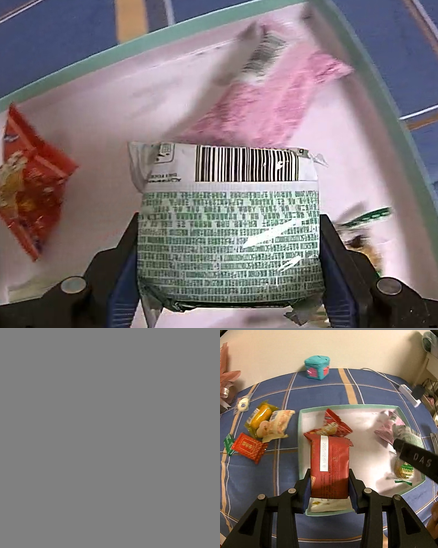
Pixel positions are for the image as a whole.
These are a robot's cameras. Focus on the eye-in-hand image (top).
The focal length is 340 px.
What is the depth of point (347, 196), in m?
0.191
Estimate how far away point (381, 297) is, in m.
0.069
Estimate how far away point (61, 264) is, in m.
0.198
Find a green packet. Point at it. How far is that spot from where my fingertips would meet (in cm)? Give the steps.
Where the fingertips would meet: at (229, 224), depth ≈ 12.9 cm
Green packet: at (229, 238), depth ≈ 9.5 cm
Forward = object depth - fingertip depth = 9.5 - 12.9 = -3.4 cm
Right of the fingertips ≈ 0.0 cm
Down from the fingertips ≈ -0.5 cm
Distance = √(forward² + right² + down²) = √((-3.4)² + 0.0² + (-0.5)²) = 3.4 cm
